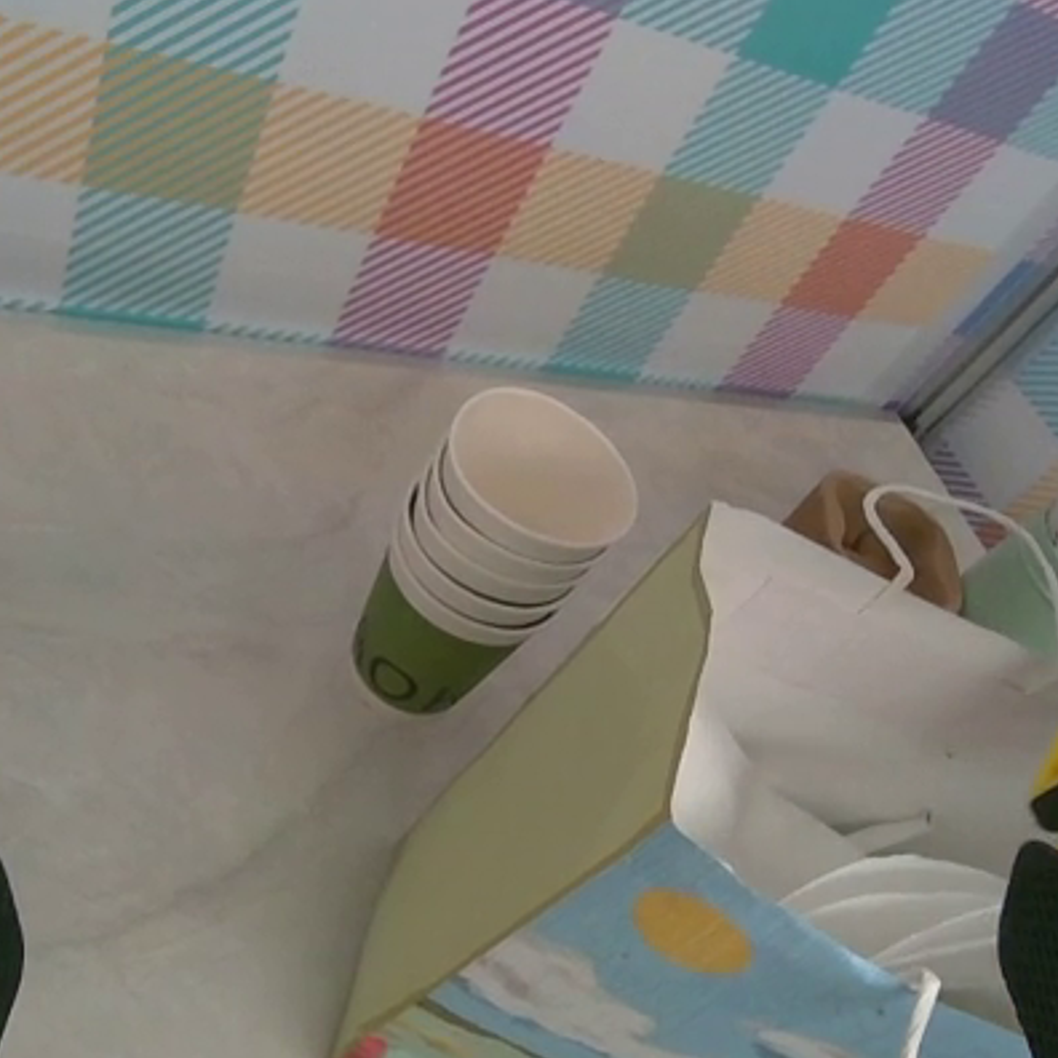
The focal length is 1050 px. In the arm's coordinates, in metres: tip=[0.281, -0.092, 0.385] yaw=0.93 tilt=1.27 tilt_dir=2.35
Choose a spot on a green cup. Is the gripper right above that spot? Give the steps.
Green cup: pixel (423, 655)
Spot straight below the gripper: below the image
Offset right in the image ≈ 0.094 m
Offset up in the image ≈ 0.255 m
Image right, in the arm's axes = (cos(yaw), sin(yaw)) = (cos(0.93), sin(0.93)) = (0.598, 0.802)
Image up, in the arm's axes = (-sin(yaw), cos(yaw)) = (-0.802, 0.598)
Move = offset right × image right + offset up × image up = 0.094 × (0.598, 0.802) + 0.255 × (-0.802, 0.598) = (-0.148, 0.228) m
New position = tip + move = (0.281, -0.092) + (-0.148, 0.228) = (0.133, 0.136) m
Distance to move = √((-0.148)² + 0.228²) = 0.272 m
Lined up (within 0.02 m)? 0.272 ≥ 0.02, so no
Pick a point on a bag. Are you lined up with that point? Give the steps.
Bag: pixel (573, 981)
Spot straight below the gripper: below the image
Offset right in the image ≈ 0.106 m
Offset up in the image ≈ 0.072 m
Image right, in the arm's axes = (cos(yaw), sin(yaw)) = (cos(0.93), sin(0.93)) = (0.598, 0.802)
Image up, in the arm's axes = (-sin(yaw), cos(yaw)) = (-0.802, 0.598)
Move = offset right × image right + offset up × image up = 0.106 × (0.598, 0.802) + 0.072 × (-0.802, 0.598) = (0.006, 0.128) m
New position = tip + move = (0.281, -0.092) + (0.006, 0.128) = (0.287, 0.036) m
Distance to move = √(0.006² + 0.128²) = 0.128 m
Lined up (within 0.02 m)? 0.128 ≥ 0.02, so no
